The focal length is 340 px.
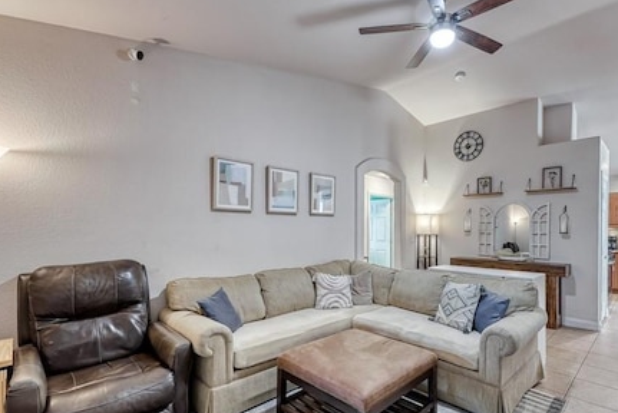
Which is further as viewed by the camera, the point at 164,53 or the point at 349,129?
the point at 349,129

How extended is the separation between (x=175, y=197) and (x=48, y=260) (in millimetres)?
999

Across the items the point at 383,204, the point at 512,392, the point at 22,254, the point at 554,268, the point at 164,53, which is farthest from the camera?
the point at 383,204

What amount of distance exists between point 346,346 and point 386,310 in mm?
998

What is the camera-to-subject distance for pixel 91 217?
289 centimetres

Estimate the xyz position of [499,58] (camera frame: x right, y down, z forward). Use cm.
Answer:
(221, -169, 371)

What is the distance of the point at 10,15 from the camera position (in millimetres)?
2734

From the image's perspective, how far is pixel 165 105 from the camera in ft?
10.8

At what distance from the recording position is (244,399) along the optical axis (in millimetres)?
2430

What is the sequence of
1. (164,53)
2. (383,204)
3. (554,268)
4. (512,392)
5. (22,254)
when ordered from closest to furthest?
(512,392), (22,254), (164,53), (554,268), (383,204)

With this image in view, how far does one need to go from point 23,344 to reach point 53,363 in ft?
0.94

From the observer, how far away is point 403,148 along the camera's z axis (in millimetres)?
5343

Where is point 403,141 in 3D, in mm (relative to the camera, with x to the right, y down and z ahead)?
(1577, -1030, 5346)

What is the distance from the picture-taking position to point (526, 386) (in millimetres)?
2320

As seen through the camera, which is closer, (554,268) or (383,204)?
(554,268)

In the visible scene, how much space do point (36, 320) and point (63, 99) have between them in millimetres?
1594

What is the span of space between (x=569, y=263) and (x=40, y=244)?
5554mm

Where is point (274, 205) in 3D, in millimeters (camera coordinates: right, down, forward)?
(-334, 14, 3829)

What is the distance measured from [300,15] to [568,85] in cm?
341

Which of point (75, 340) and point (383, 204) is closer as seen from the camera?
point (75, 340)

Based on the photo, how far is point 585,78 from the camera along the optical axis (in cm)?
365

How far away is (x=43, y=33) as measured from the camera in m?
2.85

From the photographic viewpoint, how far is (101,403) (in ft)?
6.26
